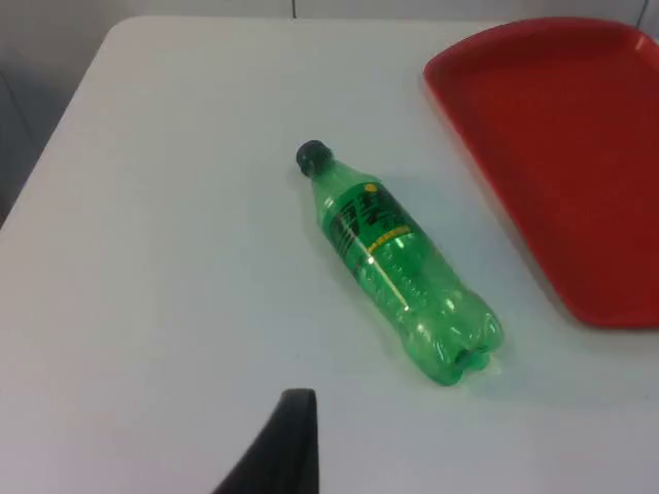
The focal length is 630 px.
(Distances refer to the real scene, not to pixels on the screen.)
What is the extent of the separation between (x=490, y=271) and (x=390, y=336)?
0.101 meters

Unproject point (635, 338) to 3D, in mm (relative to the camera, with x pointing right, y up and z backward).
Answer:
(217, -57, -457)

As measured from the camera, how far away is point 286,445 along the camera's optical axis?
93 millimetres

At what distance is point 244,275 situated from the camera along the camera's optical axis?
49.8cm

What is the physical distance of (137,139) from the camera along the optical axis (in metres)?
0.604

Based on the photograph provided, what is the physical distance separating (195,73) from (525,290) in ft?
1.350

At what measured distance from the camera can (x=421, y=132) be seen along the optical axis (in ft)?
1.989

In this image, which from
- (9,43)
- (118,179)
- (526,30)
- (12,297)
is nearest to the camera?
(12,297)

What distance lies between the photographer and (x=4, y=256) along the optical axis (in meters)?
0.511

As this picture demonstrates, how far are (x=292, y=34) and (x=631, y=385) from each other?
50.8cm

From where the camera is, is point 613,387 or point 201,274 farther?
point 201,274

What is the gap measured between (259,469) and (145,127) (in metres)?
0.578

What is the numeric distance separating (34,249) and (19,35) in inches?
16.05

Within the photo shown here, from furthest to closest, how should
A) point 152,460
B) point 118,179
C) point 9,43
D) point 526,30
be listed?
1. point 9,43
2. point 526,30
3. point 118,179
4. point 152,460

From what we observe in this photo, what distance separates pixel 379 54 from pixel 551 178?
0.808 feet

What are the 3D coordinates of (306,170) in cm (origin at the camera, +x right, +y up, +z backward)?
(-2.4, 7.5, -54.2)

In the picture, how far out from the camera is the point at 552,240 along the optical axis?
1.686 ft

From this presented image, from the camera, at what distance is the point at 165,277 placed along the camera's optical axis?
497mm

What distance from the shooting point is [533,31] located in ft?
2.157

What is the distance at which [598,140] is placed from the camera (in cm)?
59.2

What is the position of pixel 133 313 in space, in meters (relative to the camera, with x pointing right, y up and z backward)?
(-0.150, -0.041, -0.475)

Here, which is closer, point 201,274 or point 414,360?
point 414,360

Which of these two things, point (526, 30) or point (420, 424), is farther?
point (526, 30)
